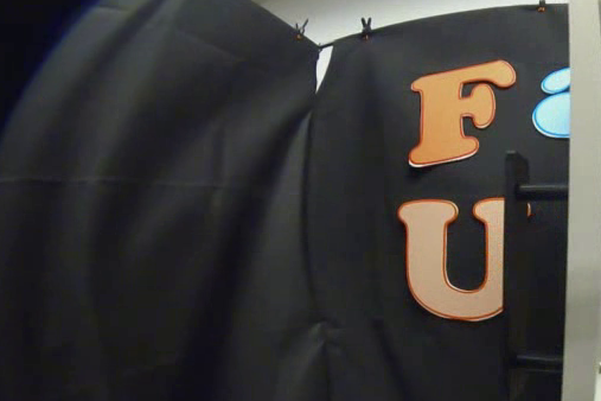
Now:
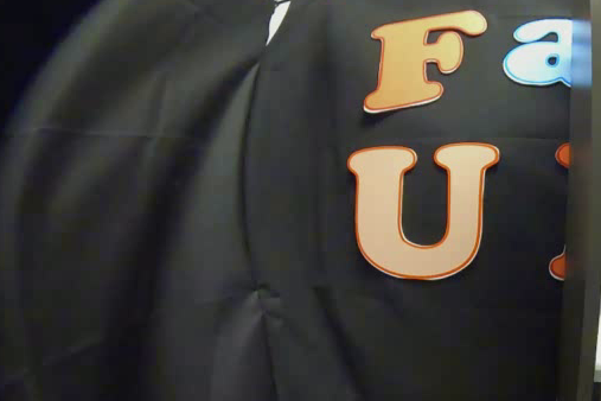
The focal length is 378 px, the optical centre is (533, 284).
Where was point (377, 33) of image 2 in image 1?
[416, 86]
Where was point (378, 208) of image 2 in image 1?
[426, 255]
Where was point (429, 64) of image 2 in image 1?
[465, 119]
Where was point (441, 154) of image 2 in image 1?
[479, 208]
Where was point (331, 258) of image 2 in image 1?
[386, 294]
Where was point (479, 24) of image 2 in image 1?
[508, 75]
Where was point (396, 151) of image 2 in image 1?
[439, 204]
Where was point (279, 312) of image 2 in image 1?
[338, 341]
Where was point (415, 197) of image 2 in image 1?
[457, 247]
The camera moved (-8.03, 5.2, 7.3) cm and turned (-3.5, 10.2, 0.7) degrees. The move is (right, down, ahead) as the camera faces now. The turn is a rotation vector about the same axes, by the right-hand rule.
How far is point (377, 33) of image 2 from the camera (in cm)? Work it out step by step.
In image 1: (416, 86)
Lens distortion: too large to triangulate
Depth ≈ 66.5 cm
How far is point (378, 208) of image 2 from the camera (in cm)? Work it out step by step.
In image 1: (426, 255)
Lens distortion: too large to triangulate
Depth ≈ 73.3 cm
